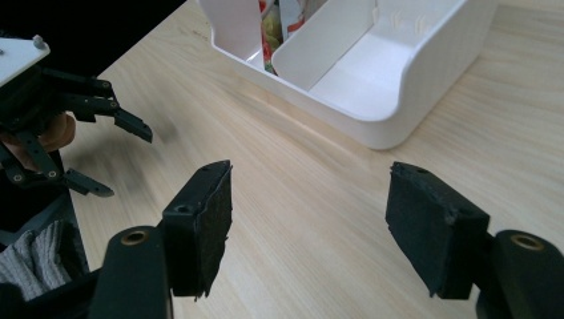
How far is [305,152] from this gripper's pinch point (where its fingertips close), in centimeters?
14.0

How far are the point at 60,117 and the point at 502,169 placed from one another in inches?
15.14

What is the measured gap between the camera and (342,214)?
0.690ft

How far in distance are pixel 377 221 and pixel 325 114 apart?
8.8 cm

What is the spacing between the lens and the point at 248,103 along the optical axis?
31.1 centimetres

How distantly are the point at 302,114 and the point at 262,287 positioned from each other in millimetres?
154

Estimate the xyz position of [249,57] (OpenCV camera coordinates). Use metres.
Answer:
(-0.037, -0.122, 0.343)

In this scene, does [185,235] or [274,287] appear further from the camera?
[274,287]

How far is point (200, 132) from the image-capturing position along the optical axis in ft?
1.040

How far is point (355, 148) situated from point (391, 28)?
0.136 m

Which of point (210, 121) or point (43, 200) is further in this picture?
point (43, 200)

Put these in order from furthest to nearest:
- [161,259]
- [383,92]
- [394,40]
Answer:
[394,40], [383,92], [161,259]

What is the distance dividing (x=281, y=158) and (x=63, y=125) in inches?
9.13

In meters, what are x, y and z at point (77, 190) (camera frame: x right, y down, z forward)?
(-0.189, 0.028, 0.267)

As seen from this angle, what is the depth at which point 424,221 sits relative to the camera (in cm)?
7.8

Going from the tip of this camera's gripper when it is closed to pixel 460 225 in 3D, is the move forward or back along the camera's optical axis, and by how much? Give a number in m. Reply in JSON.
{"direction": "back", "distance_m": 0.046}

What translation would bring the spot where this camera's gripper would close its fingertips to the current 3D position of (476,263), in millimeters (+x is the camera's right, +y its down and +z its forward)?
(38, 17, -44)

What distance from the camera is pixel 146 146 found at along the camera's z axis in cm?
34.2

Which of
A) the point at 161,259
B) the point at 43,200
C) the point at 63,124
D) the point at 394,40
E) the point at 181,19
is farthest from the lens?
the point at 43,200

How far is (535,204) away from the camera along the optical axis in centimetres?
16.9

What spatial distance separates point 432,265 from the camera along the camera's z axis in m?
0.075

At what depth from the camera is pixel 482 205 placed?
17.9cm

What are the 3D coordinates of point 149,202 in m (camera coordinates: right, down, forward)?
(-0.134, 0.043, 0.293)

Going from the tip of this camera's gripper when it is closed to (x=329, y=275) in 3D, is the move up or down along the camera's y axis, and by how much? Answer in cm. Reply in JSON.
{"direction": "down", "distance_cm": 6.9}

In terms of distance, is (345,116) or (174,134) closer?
(345,116)

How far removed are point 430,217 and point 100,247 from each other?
313 millimetres

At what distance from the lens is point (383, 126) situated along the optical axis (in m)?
0.185
